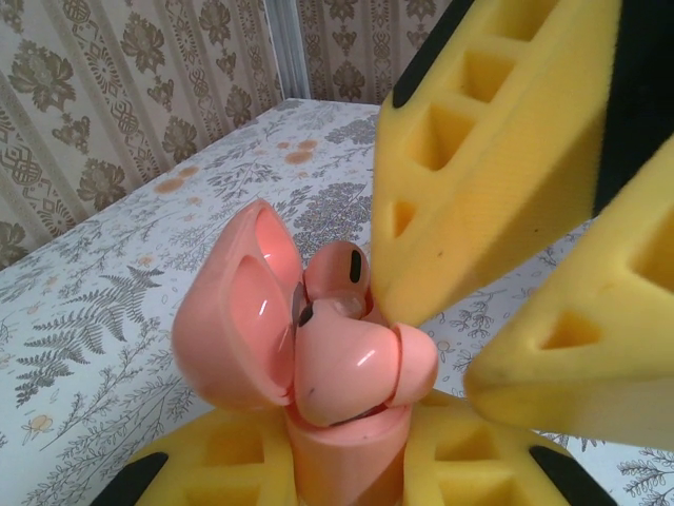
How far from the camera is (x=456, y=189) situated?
6.0cm

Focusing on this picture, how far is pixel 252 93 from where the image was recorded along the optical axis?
74.1 centimetres

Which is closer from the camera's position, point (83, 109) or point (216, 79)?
point (83, 109)

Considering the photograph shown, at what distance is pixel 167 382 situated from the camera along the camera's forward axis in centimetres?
30.5

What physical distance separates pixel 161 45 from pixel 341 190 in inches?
13.23

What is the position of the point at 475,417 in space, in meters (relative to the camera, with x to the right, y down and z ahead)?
(0.023, 0.028, 0.070)

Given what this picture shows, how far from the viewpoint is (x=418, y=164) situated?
0.067 m

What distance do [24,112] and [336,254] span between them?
1.697 feet

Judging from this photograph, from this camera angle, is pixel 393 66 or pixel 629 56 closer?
pixel 629 56

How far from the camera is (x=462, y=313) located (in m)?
0.325

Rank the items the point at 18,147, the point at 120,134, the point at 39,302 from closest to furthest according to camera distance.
1. the point at 39,302
2. the point at 18,147
3. the point at 120,134

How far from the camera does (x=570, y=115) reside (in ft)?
0.209

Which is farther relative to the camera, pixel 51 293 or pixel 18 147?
pixel 18 147

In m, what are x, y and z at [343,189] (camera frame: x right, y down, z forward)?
(0.004, -0.078, 0.498)

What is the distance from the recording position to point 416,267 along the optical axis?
0.063 meters

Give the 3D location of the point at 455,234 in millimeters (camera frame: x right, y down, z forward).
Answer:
(18, -3, 64)

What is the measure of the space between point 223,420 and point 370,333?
0.105ft

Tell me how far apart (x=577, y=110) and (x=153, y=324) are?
14.31 inches

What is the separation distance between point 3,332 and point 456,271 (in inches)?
17.64

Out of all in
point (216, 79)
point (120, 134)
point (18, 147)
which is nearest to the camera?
point (18, 147)

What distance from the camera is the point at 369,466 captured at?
0.197 feet

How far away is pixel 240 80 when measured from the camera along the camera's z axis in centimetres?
71.1

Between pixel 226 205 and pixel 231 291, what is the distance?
462 millimetres
